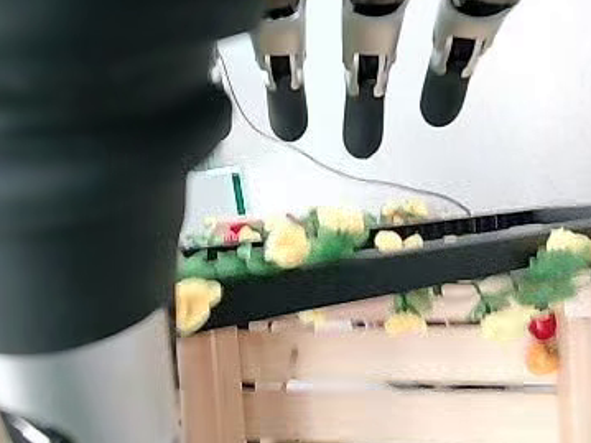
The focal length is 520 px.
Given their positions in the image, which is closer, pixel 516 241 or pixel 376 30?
pixel 376 30

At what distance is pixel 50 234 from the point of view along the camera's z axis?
6.2 centimetres

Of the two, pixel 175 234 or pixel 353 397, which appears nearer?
pixel 175 234

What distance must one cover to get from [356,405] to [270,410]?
0.345 feet

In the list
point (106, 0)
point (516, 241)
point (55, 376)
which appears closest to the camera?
point (106, 0)

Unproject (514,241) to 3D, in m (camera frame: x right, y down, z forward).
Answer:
(0.182, 0.017, 0.435)

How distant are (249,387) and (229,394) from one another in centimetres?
3.6

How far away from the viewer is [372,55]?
0.156 metres

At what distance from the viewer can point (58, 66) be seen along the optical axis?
0.054m

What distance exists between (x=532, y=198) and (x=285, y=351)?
59.2 cm

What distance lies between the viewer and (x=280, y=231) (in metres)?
0.352

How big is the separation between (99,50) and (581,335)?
1.748ft

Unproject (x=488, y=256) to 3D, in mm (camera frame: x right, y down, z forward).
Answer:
(155, 28, 419)

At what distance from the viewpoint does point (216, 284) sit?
0.977 ft

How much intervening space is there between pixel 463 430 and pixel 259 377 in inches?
9.60

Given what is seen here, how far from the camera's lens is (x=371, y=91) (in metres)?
0.177

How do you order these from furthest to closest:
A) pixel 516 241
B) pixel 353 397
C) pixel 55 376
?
pixel 353 397
pixel 516 241
pixel 55 376

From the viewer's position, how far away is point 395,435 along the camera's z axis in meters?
0.589

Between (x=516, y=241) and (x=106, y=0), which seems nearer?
(x=106, y=0)

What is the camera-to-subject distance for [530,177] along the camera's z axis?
96.5cm

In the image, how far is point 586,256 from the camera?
1.477 ft

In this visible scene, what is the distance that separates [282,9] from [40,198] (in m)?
0.098

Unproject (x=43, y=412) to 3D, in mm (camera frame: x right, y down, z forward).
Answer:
(-38, 29, 76)
